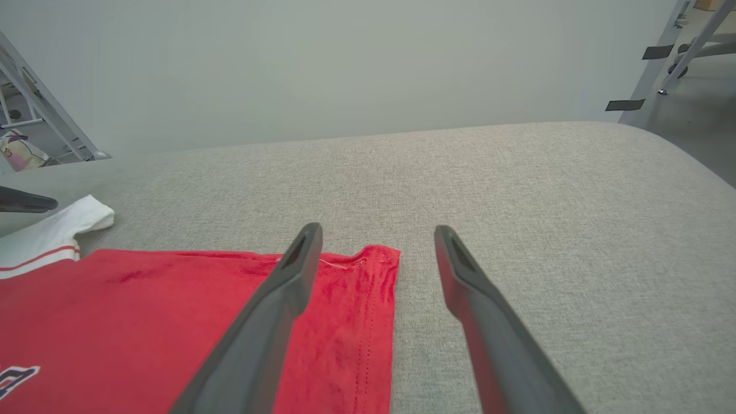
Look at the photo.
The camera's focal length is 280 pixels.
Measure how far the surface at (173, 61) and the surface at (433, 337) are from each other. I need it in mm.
roughly 630 millimetres

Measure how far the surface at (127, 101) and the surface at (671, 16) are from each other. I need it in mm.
roughly 998 millimetres

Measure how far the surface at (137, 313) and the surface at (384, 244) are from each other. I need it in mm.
roughly 178 millimetres

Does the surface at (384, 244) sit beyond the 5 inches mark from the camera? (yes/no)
Yes

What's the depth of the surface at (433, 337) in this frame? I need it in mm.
166 millimetres.

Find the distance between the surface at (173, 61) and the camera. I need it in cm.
Depth: 51.4 centimetres.

